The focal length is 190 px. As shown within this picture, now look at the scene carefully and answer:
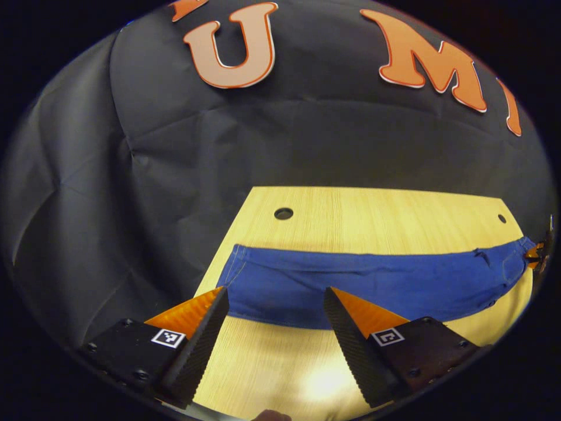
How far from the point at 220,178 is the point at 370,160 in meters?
0.51

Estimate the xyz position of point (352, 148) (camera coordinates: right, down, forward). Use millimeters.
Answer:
(211, -208, 495)

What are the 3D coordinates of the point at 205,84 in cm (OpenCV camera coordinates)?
(-20.3, -40.1, 37.7)

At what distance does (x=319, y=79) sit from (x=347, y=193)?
1.344 ft

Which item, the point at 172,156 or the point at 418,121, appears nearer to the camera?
the point at 418,121

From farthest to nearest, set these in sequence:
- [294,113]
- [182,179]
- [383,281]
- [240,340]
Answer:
[182,179]
[294,113]
[383,281]
[240,340]

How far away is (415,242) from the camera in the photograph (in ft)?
1.25

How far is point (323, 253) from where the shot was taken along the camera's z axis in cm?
39.5

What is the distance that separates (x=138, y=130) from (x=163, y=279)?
72.3 cm

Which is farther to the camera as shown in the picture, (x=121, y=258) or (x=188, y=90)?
(x=121, y=258)

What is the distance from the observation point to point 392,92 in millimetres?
321

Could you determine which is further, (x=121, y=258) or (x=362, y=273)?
(x=121, y=258)

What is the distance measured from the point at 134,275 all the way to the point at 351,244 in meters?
0.79

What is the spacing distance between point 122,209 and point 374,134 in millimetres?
870

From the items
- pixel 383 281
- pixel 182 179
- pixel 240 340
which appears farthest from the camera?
pixel 182 179

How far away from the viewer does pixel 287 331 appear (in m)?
0.26

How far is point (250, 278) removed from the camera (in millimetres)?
360

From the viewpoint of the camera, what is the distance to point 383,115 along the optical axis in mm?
389

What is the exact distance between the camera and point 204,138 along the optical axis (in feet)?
1.69

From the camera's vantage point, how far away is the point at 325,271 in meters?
0.35

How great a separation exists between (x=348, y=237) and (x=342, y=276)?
0.13 metres

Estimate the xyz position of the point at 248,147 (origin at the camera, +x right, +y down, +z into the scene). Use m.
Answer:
(-0.098, -0.222, 0.546)

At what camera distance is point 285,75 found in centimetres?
35.3
